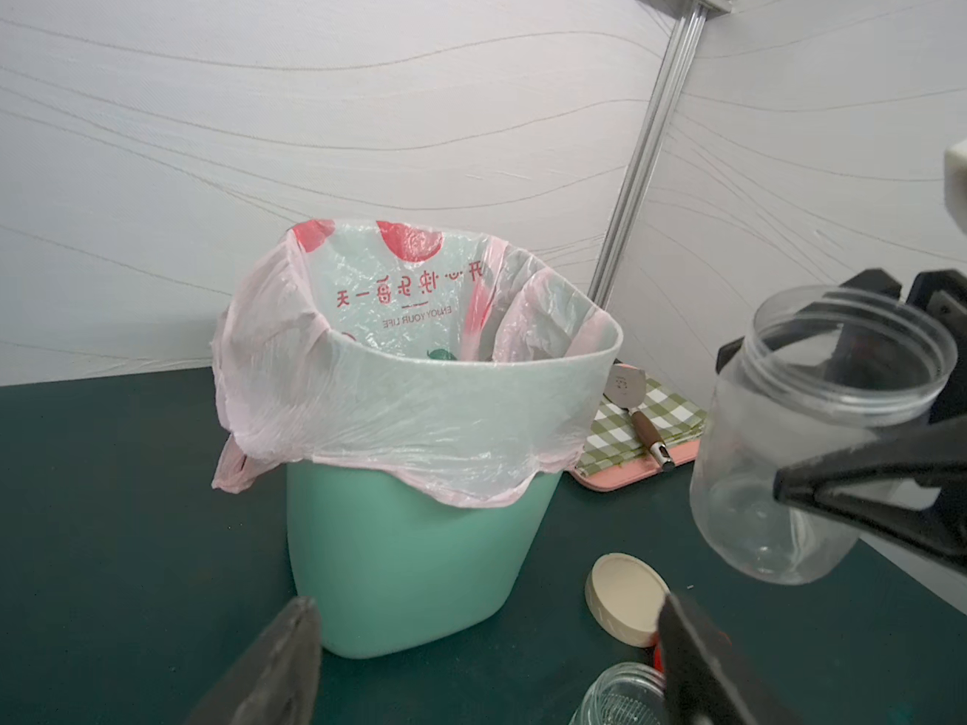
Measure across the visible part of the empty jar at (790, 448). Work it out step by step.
True size ≈ 11.9 cm
Endpoints: (726, 562), (878, 294)
Size in pixels = sqrt((878 - 726)^2 + (562 - 294)^2) = 308 px
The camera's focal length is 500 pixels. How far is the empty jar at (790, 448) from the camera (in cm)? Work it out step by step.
Distance = focal length * true size / size in pixels = 500 * 11.9 / 308 = 19.3 cm
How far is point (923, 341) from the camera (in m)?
0.18
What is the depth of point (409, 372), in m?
0.24
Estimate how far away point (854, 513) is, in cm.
18.2
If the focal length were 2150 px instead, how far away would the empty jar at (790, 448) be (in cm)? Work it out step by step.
Distance = focal length * true size / size in pixels = 2150 * 11.9 / 308 = 83.1 cm
